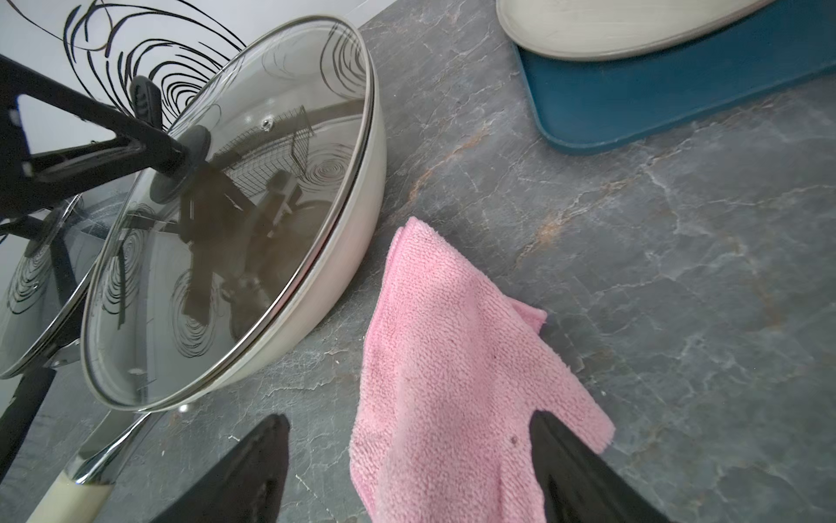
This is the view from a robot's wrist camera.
Would pushing the handle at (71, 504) toward the gripper mean moving it rightward in the camera's view? Return JSON. -> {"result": "yes"}
If the camera were rotated 180 degrees about its viewing axis, would the handle appear to the left of the gripper? Return JSON. -> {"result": "no"}
